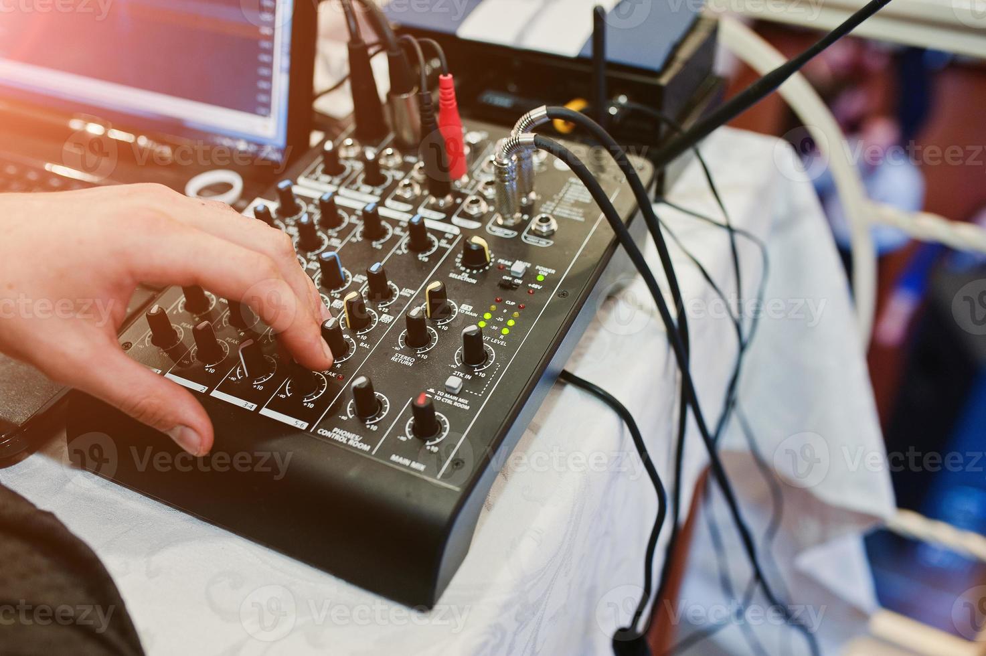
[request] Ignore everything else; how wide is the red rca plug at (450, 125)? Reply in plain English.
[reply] Something like 1.0 cm.
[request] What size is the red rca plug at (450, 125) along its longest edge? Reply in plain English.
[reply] Roughly 4.6 cm.
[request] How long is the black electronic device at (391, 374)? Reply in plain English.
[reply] About 21.6 cm.
